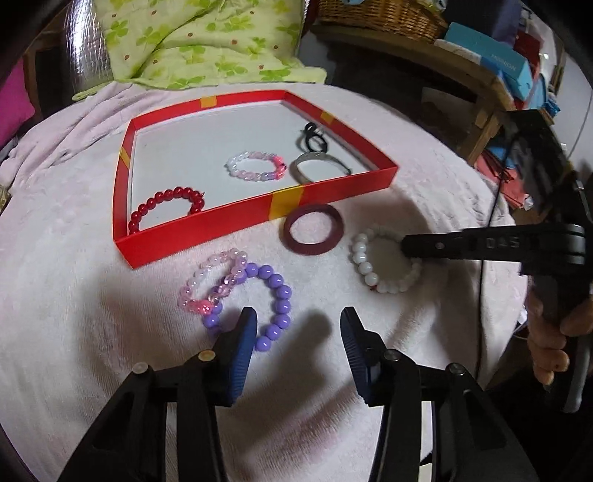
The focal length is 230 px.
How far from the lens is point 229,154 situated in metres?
0.220

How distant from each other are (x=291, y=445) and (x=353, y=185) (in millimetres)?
203

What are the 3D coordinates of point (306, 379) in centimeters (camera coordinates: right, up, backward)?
(0.6, -7.1, -11.6)

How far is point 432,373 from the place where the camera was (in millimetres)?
61

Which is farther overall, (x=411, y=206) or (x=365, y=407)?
(x=411, y=206)

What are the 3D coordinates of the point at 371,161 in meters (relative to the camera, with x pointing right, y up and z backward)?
(0.089, 0.110, -0.243)

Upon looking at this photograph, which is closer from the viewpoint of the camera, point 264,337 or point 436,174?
point 264,337

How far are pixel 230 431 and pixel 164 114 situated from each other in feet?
1.267

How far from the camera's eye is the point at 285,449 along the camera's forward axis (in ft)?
0.293

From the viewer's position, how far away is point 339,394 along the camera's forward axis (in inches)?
4.39

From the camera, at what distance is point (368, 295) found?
15.2 cm

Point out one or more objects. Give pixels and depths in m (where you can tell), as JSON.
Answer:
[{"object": "basket", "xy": [381, 14]}, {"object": "red bead bracelet", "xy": [166, 202]}, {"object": "pink-white bracelet", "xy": [256, 167]}, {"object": "black band", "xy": [315, 139]}, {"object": "white bead bracelet", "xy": [370, 267]}, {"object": "red tray", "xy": [208, 237], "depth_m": 0.154}]

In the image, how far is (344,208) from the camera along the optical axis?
0.651 feet

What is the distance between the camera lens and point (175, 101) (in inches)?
14.58

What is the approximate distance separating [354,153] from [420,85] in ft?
2.592

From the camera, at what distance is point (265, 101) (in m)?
0.326

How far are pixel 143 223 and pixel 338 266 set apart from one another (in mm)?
159

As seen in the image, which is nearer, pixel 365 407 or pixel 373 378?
pixel 373 378
